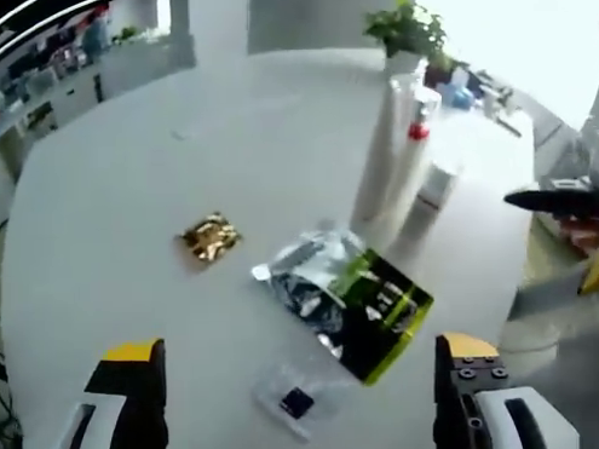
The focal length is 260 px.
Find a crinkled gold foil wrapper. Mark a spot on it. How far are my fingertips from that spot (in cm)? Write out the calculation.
Where the fingertips would meet: pixel (286, 329), depth ≈ 12.4 cm
Crinkled gold foil wrapper: pixel (208, 237), depth ≈ 28.4 cm
Forward = object depth - fingertip depth = 28.4 - 12.4 = 16.0 cm
Right of the fingertips ≈ -9.2 cm
Down from the fingertips ≈ -4.3 cm
Straight-line distance = √(forward² + right² + down²) = √(16.0² + (-9.2)² + (-4.3)²) = 19.0 cm
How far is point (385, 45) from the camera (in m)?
0.72
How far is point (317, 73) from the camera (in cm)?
73.9
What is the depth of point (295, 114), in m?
0.50
